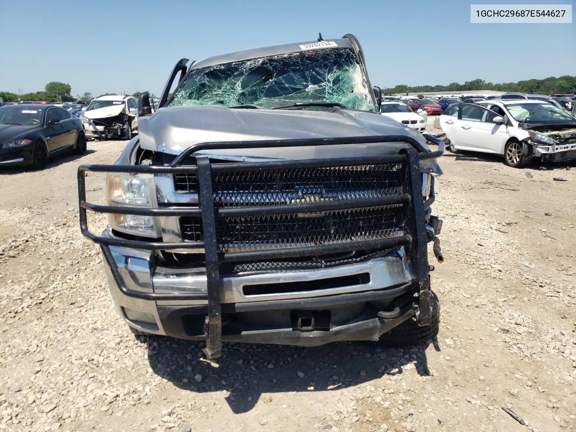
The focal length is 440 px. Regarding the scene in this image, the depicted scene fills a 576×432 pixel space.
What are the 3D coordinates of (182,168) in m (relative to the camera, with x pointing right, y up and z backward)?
(-0.50, 0.22, -2.05)

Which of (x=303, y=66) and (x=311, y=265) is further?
(x=303, y=66)

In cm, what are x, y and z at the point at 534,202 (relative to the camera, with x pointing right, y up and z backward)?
(403, 22, -710)

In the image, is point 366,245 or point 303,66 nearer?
point 366,245

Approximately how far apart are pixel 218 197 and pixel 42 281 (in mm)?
2806

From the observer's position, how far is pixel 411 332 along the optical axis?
292 cm

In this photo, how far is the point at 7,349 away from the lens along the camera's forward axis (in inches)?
119

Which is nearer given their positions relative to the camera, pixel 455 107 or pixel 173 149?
pixel 173 149

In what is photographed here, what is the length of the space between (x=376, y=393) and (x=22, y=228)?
5.17 m

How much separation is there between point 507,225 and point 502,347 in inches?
129

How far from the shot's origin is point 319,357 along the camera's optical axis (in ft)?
9.77

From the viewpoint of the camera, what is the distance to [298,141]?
6.95 feet

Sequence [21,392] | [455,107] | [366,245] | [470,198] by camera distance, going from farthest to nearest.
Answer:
[455,107] → [470,198] → [21,392] → [366,245]

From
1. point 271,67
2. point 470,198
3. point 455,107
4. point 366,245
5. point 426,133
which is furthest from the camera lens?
point 455,107

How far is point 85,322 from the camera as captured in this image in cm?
335

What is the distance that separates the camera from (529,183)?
28.8ft

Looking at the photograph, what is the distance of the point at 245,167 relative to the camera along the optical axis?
2.10m

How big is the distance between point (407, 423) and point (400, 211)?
1166 millimetres

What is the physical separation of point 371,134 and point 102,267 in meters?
3.16

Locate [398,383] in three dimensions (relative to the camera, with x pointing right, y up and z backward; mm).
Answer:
(691, -1045, -2723)

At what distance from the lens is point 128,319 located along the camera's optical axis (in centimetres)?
244

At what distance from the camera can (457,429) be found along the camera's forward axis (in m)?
2.33

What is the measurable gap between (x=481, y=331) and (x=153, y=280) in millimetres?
2469
